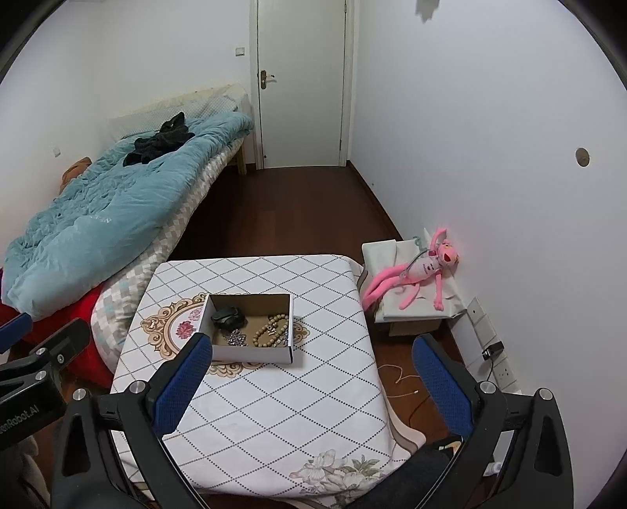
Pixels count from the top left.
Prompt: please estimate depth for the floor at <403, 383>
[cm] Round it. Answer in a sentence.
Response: It's 79 centimeters away.

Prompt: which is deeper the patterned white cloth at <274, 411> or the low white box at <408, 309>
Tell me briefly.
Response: The low white box, I'd say.

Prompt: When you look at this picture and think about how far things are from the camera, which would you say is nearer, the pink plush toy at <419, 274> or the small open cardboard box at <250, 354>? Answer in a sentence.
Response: The small open cardboard box sits closer.

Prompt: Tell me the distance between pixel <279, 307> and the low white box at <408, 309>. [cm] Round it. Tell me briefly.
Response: Somewhere around 53 centimeters.

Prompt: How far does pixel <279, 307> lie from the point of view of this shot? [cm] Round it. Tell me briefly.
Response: Roughly 49 centimeters.

